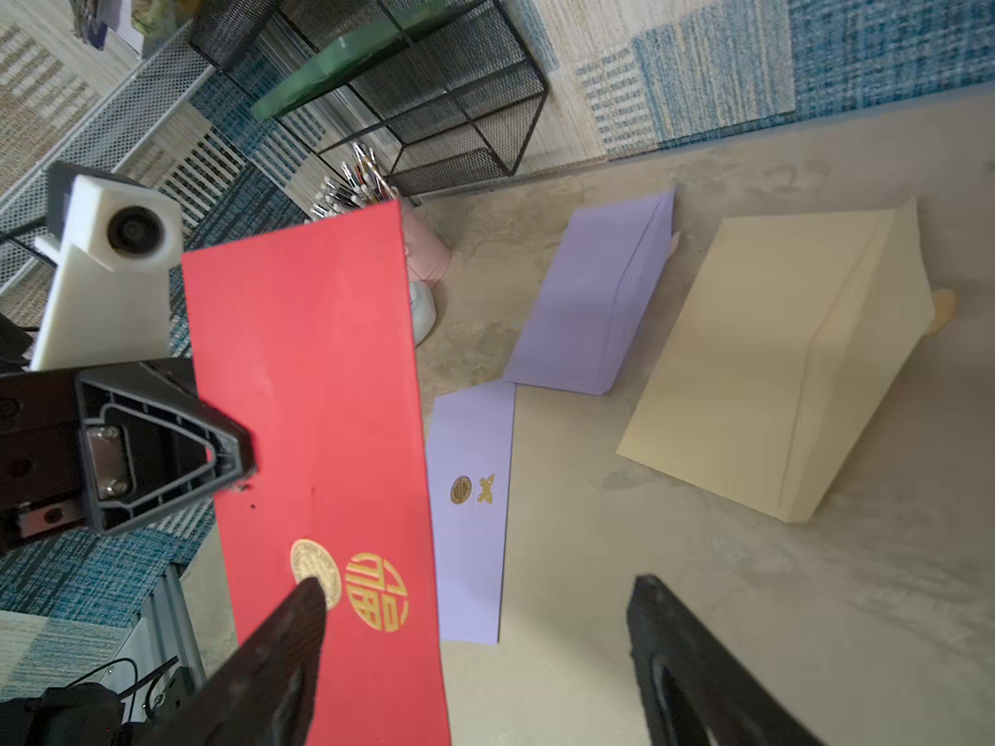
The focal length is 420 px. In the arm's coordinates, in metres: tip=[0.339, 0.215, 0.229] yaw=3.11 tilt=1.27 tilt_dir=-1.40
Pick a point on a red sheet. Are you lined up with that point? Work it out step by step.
Red sheet: at (298, 296)
Where the gripper would land, going straight down: (700, 712)
Gap right in the picture ≈ -0.051 m
Gap up in the picture ≈ 0.095 m
Picture right, in the arm's axes = (cos(yaw), sin(yaw)) = (cos(3.11), sin(3.11)) = (-1.000, 0.032)
Picture up, in the arm's axes = (-sin(yaw), cos(yaw)) = (-0.032, -1.000)
Move = gap right × picture right + gap up × picture up = -0.051 × (-1.000, 0.032) + 0.095 × (-0.032, -1.000) = (0.048, -0.097) m
New position = tip + move = (0.339, 0.215) + (0.048, -0.097) = (0.387, 0.118) m
Distance to move = √(0.048² + (-0.097)²) = 0.108 m
Lined up (within 0.02 m)? 0.108 ≥ 0.02, so no
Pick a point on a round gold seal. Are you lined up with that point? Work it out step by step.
Round gold seal: at (315, 563)
Where the gripper would land, going straight down: (700, 712)
Gap right in the picture ≈ -0.085 m
Gap up in the picture ≈ 0.030 m
Picture right, in the arm's axes = (cos(yaw), sin(yaw)) = (cos(3.11), sin(3.11)) = (-1.000, 0.032)
Picture up, in the arm's axes = (-sin(yaw), cos(yaw)) = (-0.032, -1.000)
Move = gap right × picture right + gap up × picture up = -0.085 × (-1.000, 0.032) + 0.030 × (-0.032, -1.000) = (0.084, -0.033) m
New position = tip + move = (0.339, 0.215) + (0.084, -0.033) = (0.423, 0.182) m
Distance to move = √(0.084² + (-0.033)²) = 0.090 m
Lined up (within 0.02 m)? 0.090 ≥ 0.02, so no
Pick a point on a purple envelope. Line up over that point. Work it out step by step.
Purple envelope: at (468, 444)
Where the gripper would land, going straight down: (700, 712)
Gap right in the picture ≈ -0.149 m
Gap up in the picture ≈ 0.207 m
Picture right, in the arm's axes = (cos(yaw), sin(yaw)) = (cos(3.11), sin(3.11)) = (-1.000, 0.032)
Picture up, in the arm's axes = (-sin(yaw), cos(yaw)) = (-0.032, -1.000)
Move = gap right × picture right + gap up × picture up = -0.149 × (-1.000, 0.032) + 0.207 × (-0.032, -1.000) = (0.142, -0.212) m
New position = tip + move = (0.339, 0.215) + (0.142, -0.212) = (0.481, 0.003) m
Distance to move = √(0.142² + (-0.212)²) = 0.255 m
Lined up already (within 0.02 m)? 0.255 ≥ 0.02, so no
